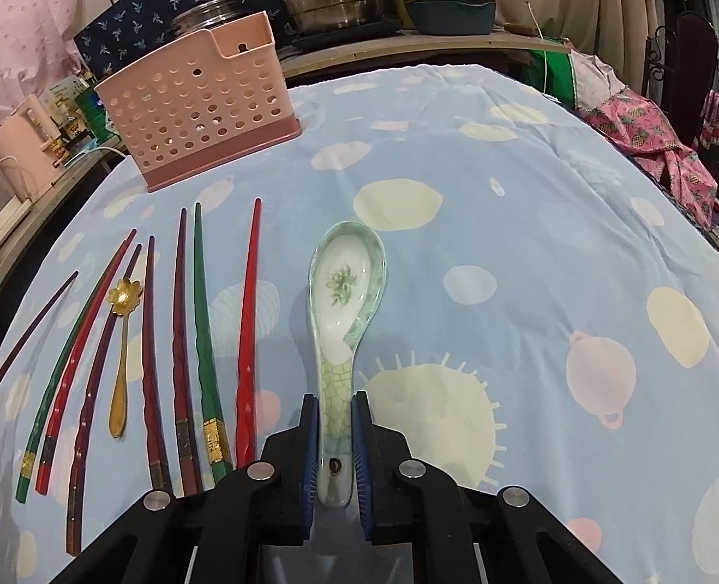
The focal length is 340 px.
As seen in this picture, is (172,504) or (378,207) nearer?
(172,504)

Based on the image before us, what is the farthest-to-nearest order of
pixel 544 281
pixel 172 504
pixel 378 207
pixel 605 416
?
1. pixel 378 207
2. pixel 544 281
3. pixel 605 416
4. pixel 172 504

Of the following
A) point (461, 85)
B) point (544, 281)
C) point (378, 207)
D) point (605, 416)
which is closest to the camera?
point (605, 416)

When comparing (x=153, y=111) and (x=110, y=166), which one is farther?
(x=110, y=166)

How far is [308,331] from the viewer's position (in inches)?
5.94

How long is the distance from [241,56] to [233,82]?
27 mm

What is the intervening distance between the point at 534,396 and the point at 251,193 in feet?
0.753

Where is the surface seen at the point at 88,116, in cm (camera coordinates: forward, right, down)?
(54.3, -64.3, -45.5)

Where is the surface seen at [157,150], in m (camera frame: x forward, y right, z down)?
(0.288, -0.207, -0.155)

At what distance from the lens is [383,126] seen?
280 mm

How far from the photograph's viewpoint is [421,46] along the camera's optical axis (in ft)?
1.770

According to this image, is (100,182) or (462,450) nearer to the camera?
(462,450)

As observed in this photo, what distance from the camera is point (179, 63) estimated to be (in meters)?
0.227

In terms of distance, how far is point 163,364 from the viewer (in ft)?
0.506

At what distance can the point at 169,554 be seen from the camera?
0.045 m

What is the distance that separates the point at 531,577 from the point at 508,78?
1.705 ft

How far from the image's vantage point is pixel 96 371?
6.19 inches

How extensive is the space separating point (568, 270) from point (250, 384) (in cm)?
16.0

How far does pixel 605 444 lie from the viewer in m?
0.092

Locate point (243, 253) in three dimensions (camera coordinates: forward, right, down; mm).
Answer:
(198, -70, -24)

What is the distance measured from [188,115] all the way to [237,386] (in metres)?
0.277

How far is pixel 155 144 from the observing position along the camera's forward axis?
0.935 feet

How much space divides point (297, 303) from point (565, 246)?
144 millimetres
